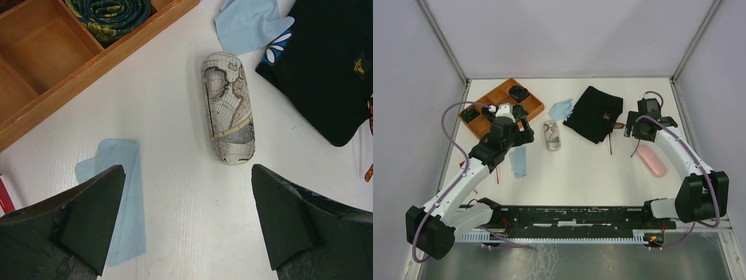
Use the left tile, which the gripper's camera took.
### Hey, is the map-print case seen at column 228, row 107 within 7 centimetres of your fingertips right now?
No

